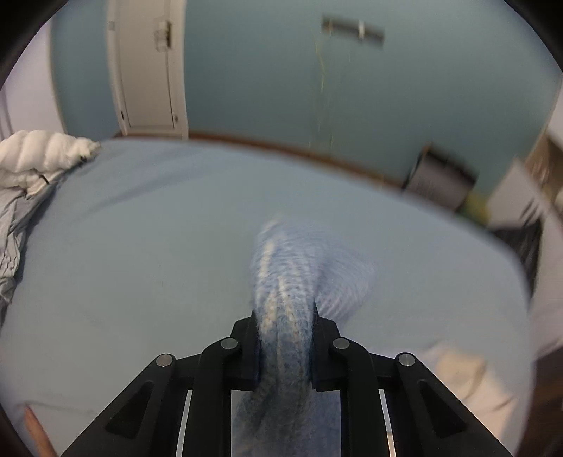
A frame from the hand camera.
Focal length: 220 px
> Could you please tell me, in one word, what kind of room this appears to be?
Bedroom
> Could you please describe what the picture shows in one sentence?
A black two-fingered gripper holds up a piece of mottled light blue fabric above a wide pale blue-grey surface, with a teal wall and a white door in the background.
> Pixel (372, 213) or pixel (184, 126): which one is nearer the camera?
pixel (372, 213)
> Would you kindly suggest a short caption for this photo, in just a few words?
Gripper holding light blue fabric
